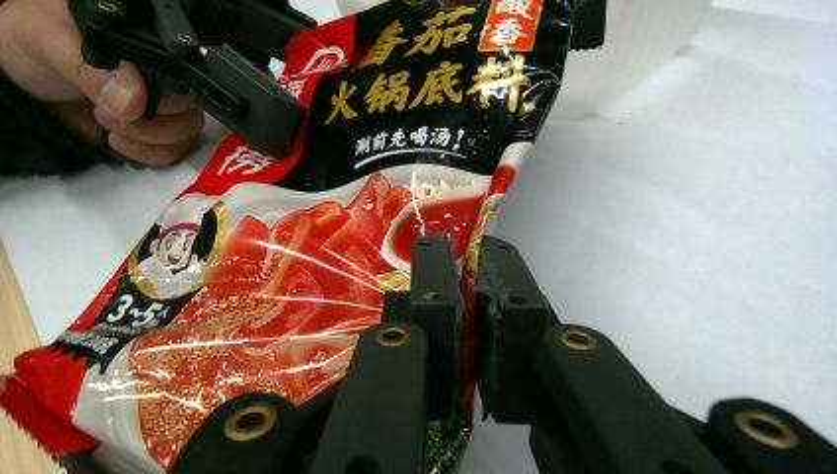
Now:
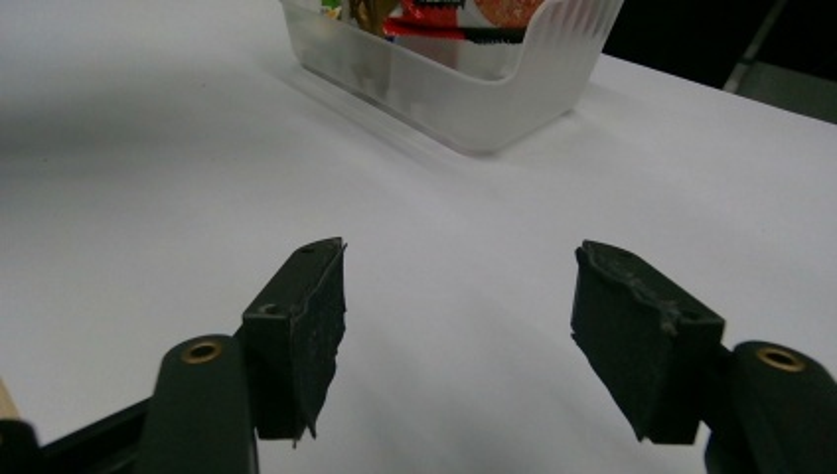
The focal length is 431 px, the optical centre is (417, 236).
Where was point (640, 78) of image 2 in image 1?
out of view
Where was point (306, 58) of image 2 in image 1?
hidden
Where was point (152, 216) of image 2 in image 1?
hidden
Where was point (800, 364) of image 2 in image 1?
on the gripper
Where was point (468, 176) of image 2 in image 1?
[568, 147]
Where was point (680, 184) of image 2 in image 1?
out of view
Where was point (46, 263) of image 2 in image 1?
hidden
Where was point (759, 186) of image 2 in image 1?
out of view
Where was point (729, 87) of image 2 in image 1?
out of view
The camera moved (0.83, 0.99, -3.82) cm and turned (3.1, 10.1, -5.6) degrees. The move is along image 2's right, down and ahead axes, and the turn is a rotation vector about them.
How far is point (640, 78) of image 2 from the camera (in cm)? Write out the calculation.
In image 1: out of view, so can't triangulate
Estimated depth ≈ 39.7 cm
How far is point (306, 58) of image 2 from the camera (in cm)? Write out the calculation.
In image 1: hidden, so can't triangulate
Estimated depth ≈ 34.6 cm
